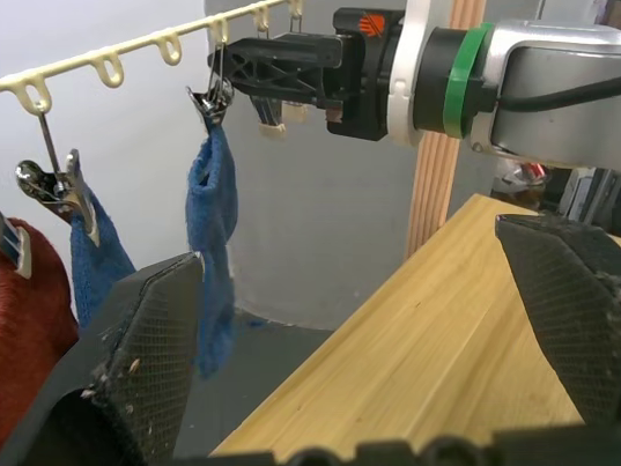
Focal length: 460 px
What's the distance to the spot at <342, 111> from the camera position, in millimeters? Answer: 216
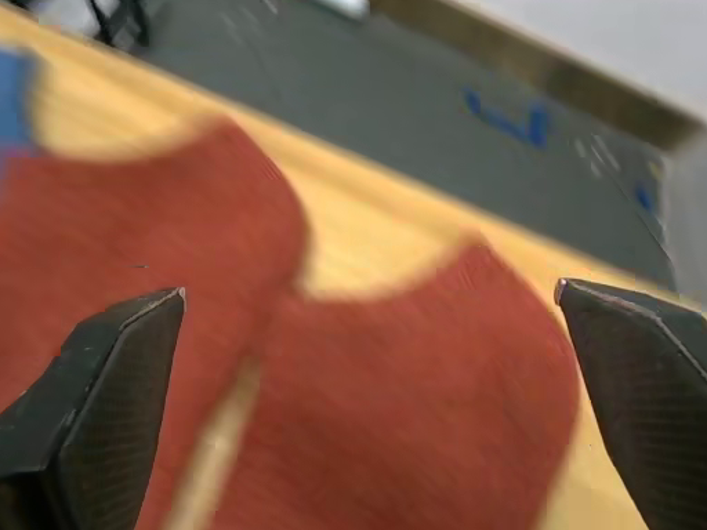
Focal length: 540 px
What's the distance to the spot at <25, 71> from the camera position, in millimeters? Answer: 201
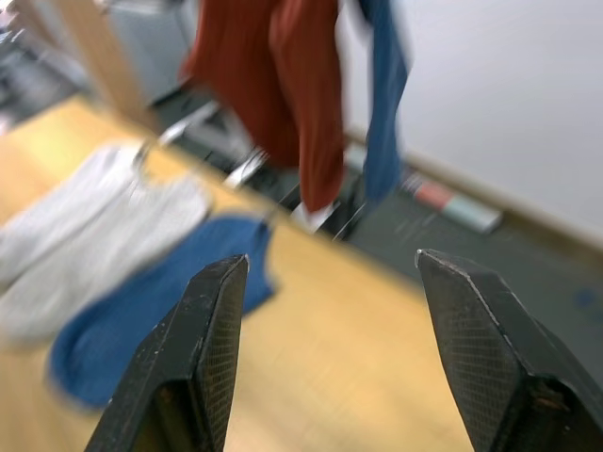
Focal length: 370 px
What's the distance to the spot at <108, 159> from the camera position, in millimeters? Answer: 392
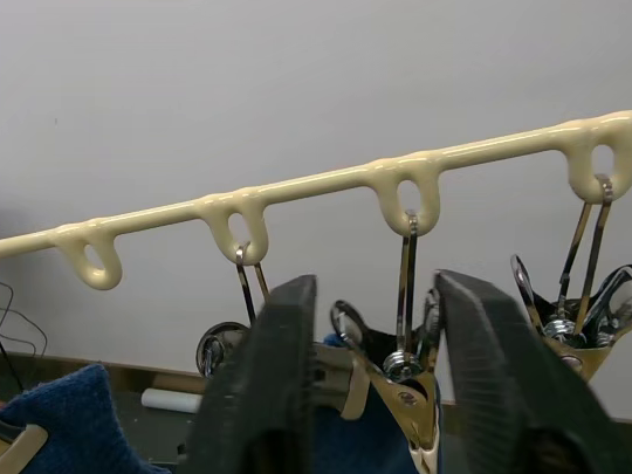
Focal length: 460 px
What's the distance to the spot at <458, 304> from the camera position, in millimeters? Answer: 90
